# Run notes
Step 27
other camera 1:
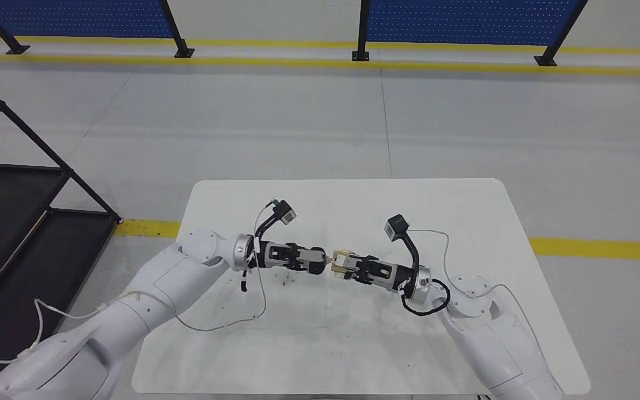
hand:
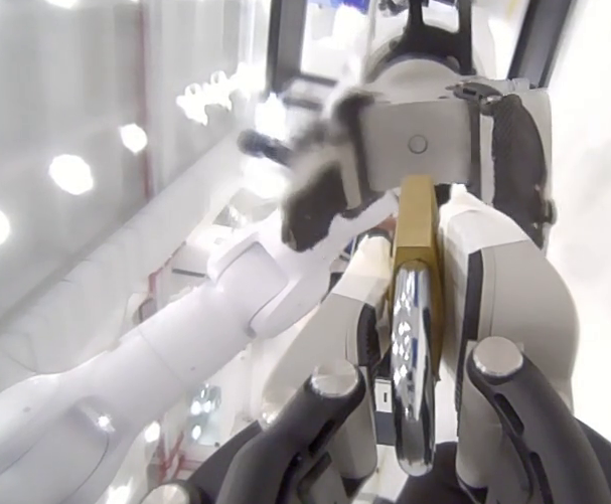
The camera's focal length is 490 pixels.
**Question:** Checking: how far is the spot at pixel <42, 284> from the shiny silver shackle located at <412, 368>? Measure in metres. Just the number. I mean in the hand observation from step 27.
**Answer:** 5.43

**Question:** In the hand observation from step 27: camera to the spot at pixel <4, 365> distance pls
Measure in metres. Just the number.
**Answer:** 4.56

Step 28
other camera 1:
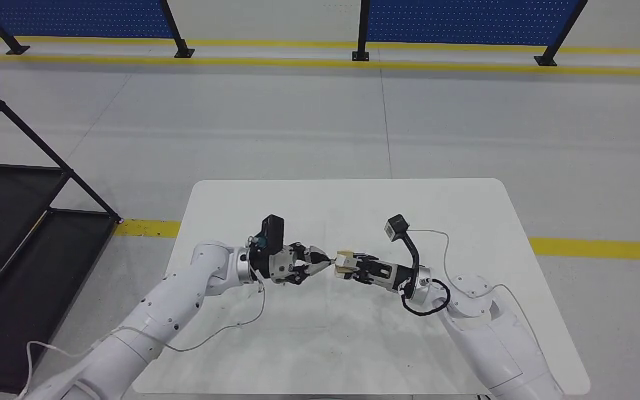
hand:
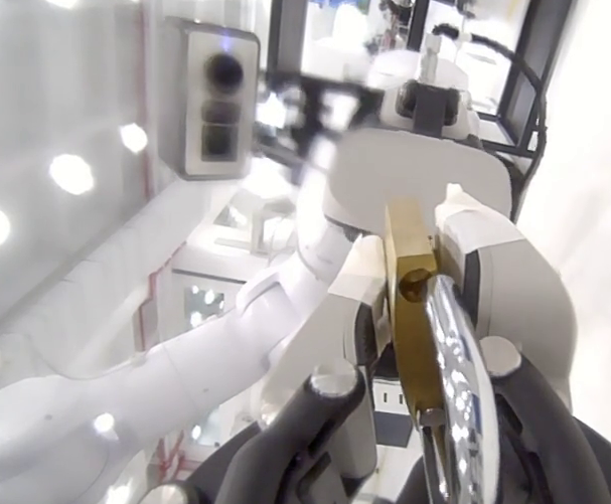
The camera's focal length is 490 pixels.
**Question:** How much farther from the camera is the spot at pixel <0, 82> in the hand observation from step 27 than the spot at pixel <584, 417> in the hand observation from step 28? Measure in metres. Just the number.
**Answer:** 3.81

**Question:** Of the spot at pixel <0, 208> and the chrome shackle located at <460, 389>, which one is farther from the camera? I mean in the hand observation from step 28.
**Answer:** spot at pixel <0, 208>

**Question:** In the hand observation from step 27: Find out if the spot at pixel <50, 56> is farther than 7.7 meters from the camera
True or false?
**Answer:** False

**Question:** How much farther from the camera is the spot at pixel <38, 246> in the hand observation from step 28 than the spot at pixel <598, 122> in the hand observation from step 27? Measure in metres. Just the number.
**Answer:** 4.43

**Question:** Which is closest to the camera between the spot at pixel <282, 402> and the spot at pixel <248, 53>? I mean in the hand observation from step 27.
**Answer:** spot at pixel <282, 402>

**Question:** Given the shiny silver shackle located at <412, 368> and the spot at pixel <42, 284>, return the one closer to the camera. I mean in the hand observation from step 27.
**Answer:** shiny silver shackle located at <412, 368>

